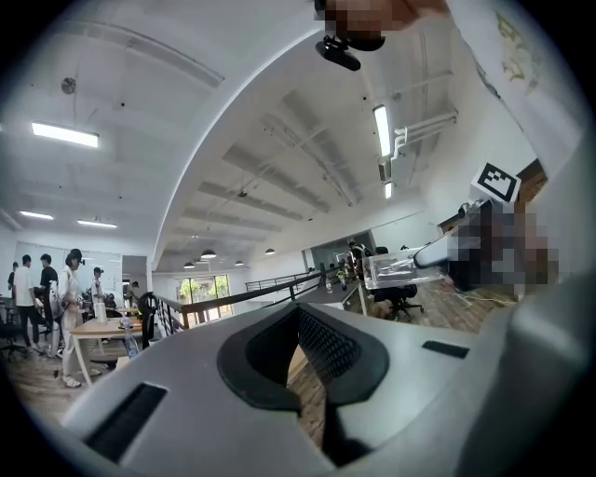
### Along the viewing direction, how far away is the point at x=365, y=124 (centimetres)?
The depth is 217.7 cm.

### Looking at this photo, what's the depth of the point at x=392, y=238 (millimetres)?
5120 mm from the camera.

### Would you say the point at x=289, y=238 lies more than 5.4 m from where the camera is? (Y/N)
Y.

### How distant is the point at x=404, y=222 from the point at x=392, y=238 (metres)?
Around 0.854 m, point to point.

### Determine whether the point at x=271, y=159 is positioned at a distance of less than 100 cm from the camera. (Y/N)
N.

